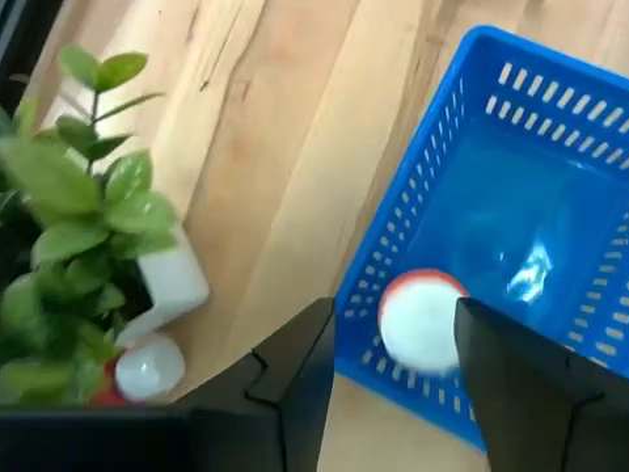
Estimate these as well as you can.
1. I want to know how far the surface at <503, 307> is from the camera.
206 millimetres
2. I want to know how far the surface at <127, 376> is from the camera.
221 millimetres
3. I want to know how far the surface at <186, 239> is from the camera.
245 millimetres
